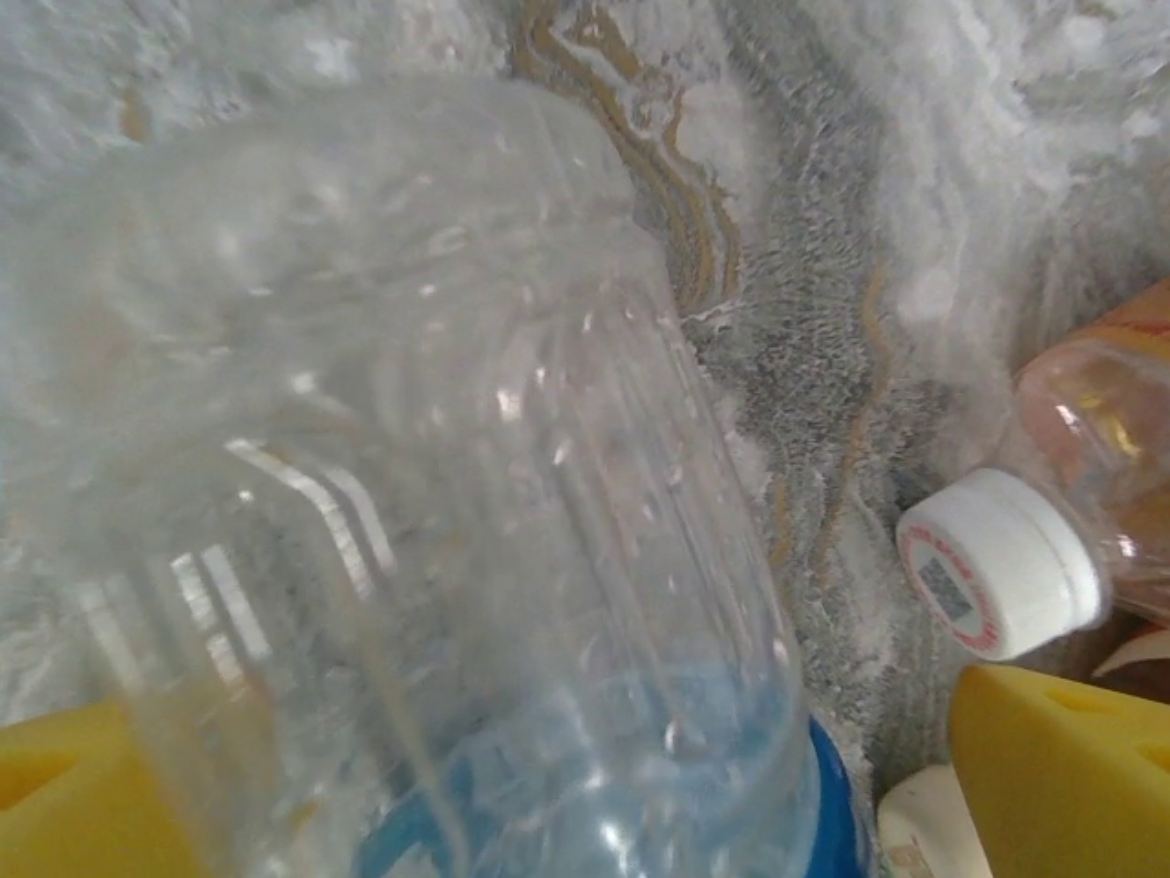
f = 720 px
The width across the white cap near x=993, y=556 works out to 28 mm.
The white cap near x=993, y=556 sits 114 mm from the camera.
